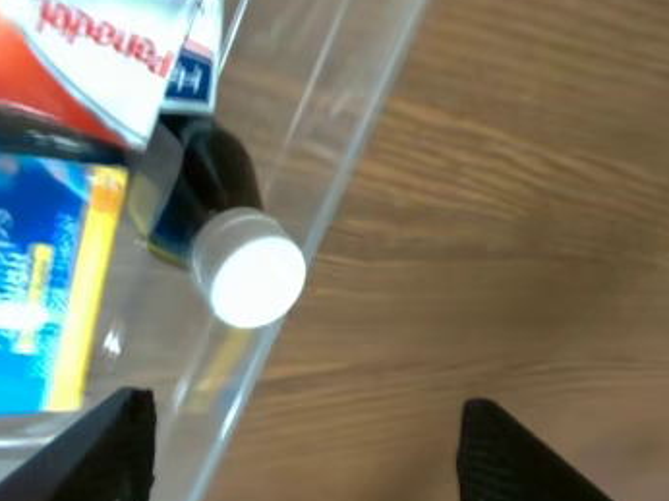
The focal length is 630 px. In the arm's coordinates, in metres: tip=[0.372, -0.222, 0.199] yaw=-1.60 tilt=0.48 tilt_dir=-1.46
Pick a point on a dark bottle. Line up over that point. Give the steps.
Dark bottle: pixel (213, 236)
Spot straight below the gripper: (83, 114)
Error right in the image ≈ 0.019 m
Error up in the image ≈ -0.014 m
Image right, in the arm's axes = (cos(yaw), sin(yaw)) = (cos(-1.60), sin(-1.60)) = (-0.029, -1.000)
Image up, in the arm's axes = (-sin(yaw), cos(yaw)) = (1.000, -0.029)
Move = error right · image right + error up · image up = 0.019 · (-0.029, -1.000) + (-0.014) · (1.000, -0.029) = (-0.015, -0.019) m
Goal = tip + move = (0.372, -0.222) + (-0.015, -0.019) = (0.357, -0.241) m
Distance to move = √((-0.015)² + (-0.019)²) = 0.024 m
Lined up before moving (within 0.02 m)? 0.024 ≥ 0.02, so no
